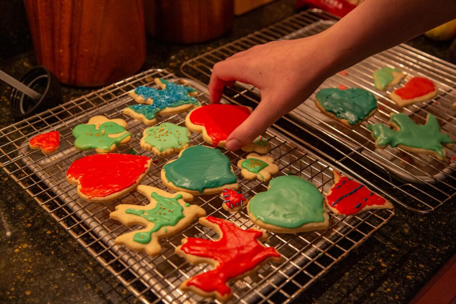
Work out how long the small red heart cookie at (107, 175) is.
0.080 metres
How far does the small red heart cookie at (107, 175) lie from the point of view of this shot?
0.660 metres
